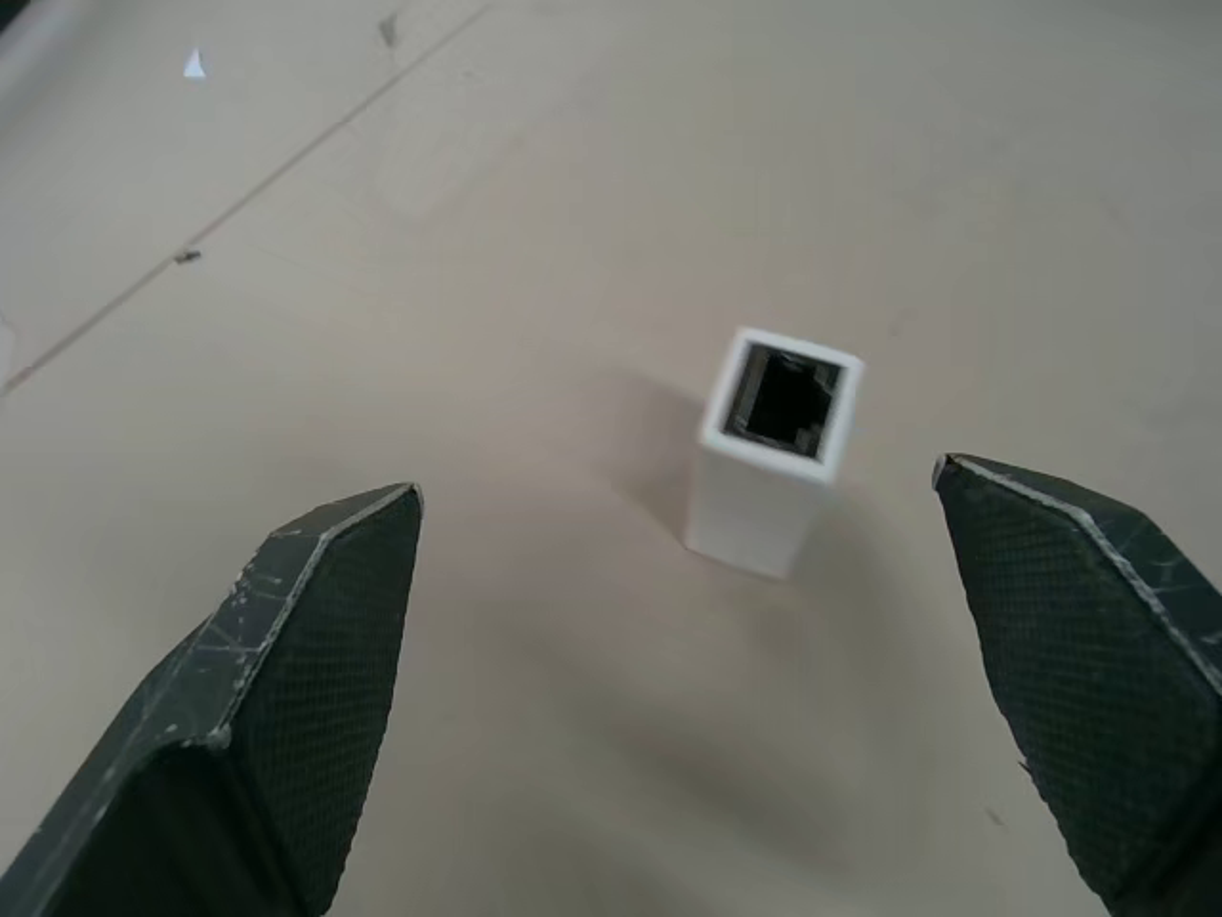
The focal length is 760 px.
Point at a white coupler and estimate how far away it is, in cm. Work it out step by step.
Position in the image: (774, 453)
Edges: (697, 430), (837, 474)
Size in the image = √((837 − 697)² + (474 − 430)²) = 147 px
Real size ≈ 2.0 cm
Distance from the camera = focal length × real size / size in the image = 760 × 2.0 / 147 = 10.3 cm
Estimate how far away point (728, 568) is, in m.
0.13
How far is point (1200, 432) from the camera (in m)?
0.13
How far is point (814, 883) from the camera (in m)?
0.09
